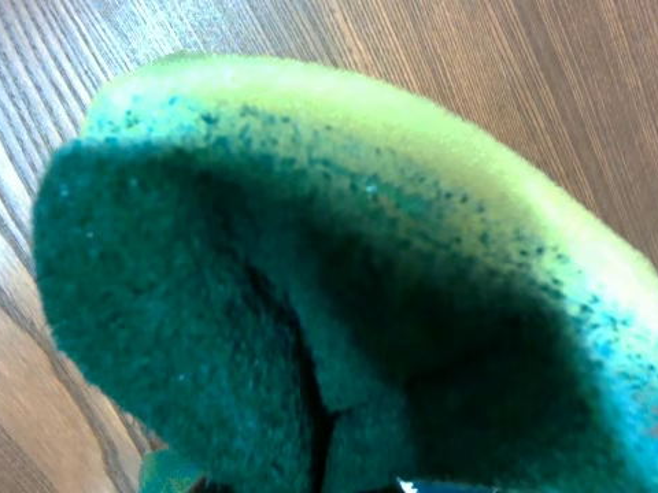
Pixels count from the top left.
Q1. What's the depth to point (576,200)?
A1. 33.0 cm

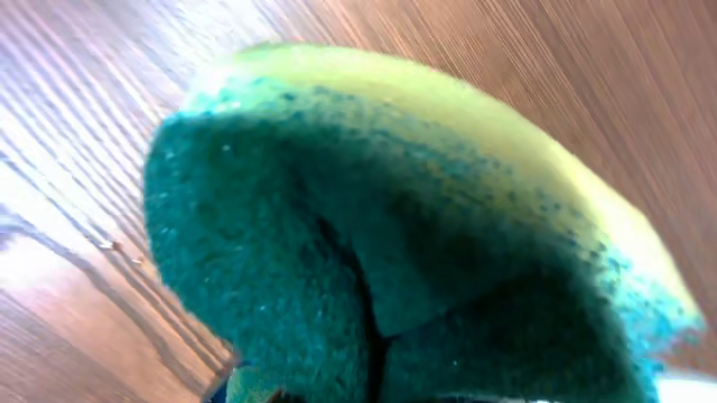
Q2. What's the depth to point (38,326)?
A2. 23.7 cm

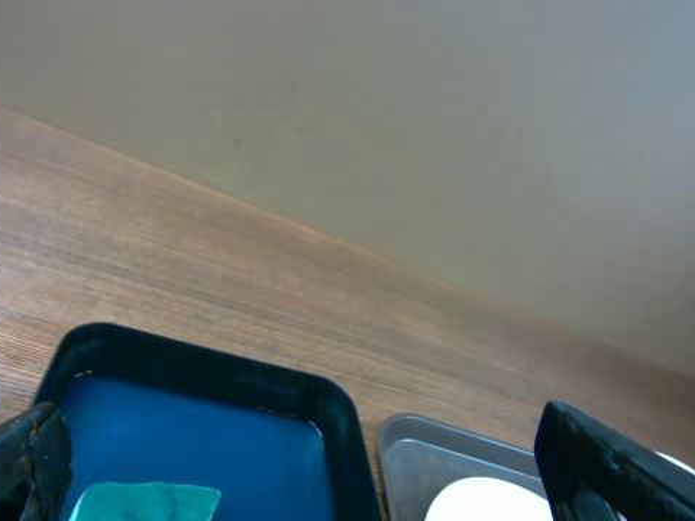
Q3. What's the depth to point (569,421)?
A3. 8.8 cm

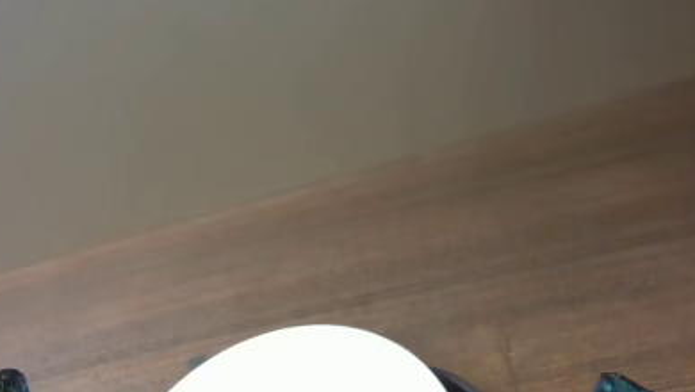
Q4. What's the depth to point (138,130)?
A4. 60.1 cm

